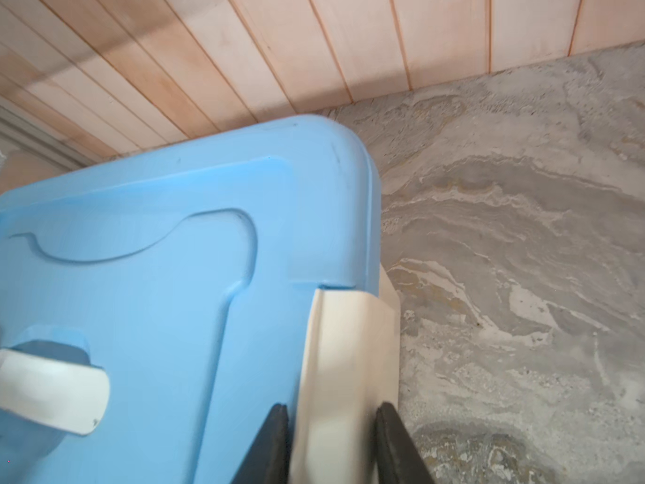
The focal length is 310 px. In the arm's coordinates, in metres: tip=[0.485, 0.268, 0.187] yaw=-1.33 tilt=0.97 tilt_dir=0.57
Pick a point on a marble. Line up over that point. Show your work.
Marble: pixel (592, 201)
Spot straight below the gripper: (327, 420)
Offset right in the picture ≈ 0.140 m
Offset up in the picture ≈ 0.129 m
Picture right, in the arm's axes = (cos(yaw), sin(yaw)) = (cos(-1.33), sin(-1.33)) = (0.238, -0.971)
Picture up, in the arm's axes = (-sin(yaw), cos(yaw)) = (0.971, 0.238)
Move = offset right × picture right + offset up × picture up = 0.140 × (0.238, -0.971) + 0.129 × (0.971, 0.238) = (0.159, -0.105) m
Goal = tip + move = (0.485, 0.268) + (0.159, -0.105) = (0.644, 0.163) m
Distance to move = √(0.159² + (-0.105)²) = 0.191 m
Lined up already (within 0.02 m)? 0.191 ≥ 0.02, so no
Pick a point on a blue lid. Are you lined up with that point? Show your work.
Blue lid: pixel (151, 265)
Spot straight below the gripper: (327, 420)
Offset right in the picture ≈ -0.090 m
Offset up in the picture ≈ 0.060 m
Picture right, in the arm's axes = (cos(yaw), sin(yaw)) = (cos(-1.33), sin(-1.33)) = (0.238, -0.971)
Picture up, in the arm's axes = (-sin(yaw), cos(yaw)) = (0.971, 0.238)
Move = offset right × picture right + offset up × picture up = -0.090 × (0.238, -0.971) + 0.060 × (0.971, 0.238) = (0.037, 0.102) m
Goal = tip + move = (0.485, 0.268) + (0.037, 0.102) = (0.522, 0.370) m
Distance to move = √(0.037² + 0.102²) = 0.109 m
Lined up (within 0.02 m)? 0.109 ≥ 0.02, so no
